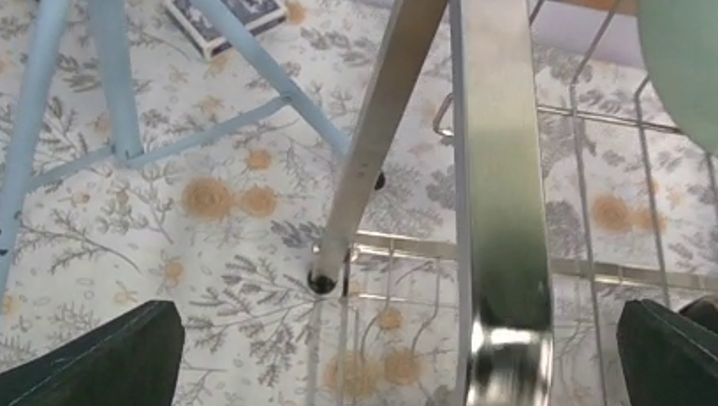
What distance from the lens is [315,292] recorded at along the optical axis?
597 mm

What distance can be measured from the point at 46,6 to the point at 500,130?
11.38 inches

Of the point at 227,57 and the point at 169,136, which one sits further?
the point at 227,57

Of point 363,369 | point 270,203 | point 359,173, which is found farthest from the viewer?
point 270,203

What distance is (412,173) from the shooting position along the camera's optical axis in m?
0.66

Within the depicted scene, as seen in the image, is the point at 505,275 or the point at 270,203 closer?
the point at 505,275

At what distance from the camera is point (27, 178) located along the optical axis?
0.44m

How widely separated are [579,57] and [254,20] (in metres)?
0.33

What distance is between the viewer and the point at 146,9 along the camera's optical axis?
2.270 ft

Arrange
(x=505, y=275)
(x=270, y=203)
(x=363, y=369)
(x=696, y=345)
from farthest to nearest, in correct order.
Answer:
(x=270, y=203), (x=363, y=369), (x=505, y=275), (x=696, y=345)

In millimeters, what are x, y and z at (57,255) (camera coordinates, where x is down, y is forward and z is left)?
(39, 575, 222)

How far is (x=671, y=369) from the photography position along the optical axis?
0.12 meters

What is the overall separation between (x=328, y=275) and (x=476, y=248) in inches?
16.40

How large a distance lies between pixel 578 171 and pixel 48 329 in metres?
0.45

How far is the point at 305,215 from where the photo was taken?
626mm

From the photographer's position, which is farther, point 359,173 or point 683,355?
point 359,173

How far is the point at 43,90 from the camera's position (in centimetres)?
40.9

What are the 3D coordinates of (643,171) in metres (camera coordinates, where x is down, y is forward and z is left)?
(-0.031, 0.712, -0.275)

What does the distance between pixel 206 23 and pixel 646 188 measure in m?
0.43

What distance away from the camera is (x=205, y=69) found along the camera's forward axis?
674mm

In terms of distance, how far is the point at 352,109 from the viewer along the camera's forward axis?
68.1 centimetres

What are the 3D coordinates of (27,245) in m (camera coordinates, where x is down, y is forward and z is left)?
(0.031, 0.575, 0.243)

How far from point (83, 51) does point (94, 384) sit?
0.60m
